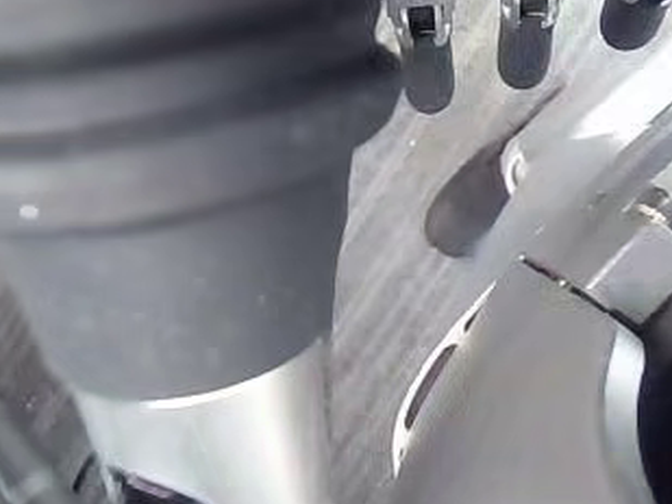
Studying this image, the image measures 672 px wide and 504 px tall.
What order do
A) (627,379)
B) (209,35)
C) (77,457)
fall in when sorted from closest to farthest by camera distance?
(209,35)
(627,379)
(77,457)

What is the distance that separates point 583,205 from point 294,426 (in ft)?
0.318

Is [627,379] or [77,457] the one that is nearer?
[627,379]

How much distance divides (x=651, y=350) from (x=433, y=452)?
44 millimetres

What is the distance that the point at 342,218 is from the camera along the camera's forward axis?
0.072m

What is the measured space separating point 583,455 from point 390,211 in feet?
1.693

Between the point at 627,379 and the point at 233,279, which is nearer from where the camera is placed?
the point at 233,279

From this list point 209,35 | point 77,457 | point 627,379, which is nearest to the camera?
point 209,35

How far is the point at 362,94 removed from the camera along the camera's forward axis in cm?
6.2

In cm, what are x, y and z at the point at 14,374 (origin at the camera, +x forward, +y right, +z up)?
(64.2, -30.2, -11.7)

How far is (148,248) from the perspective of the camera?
0.059 meters

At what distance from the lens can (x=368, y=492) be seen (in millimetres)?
642

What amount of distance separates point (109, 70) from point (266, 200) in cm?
1.6

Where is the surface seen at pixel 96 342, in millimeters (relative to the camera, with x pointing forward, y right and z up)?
(65, -23, -9)

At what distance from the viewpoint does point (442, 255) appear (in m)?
0.598

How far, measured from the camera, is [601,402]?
10.5cm

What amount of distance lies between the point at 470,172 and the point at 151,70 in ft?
1.794

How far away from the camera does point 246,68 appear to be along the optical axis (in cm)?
5.4

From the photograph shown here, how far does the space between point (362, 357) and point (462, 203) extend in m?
0.179

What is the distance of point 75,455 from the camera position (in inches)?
25.01

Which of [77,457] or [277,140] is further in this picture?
[77,457]

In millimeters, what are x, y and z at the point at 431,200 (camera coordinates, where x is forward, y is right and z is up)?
(599, 89, 47)

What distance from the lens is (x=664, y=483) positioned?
0.324 ft
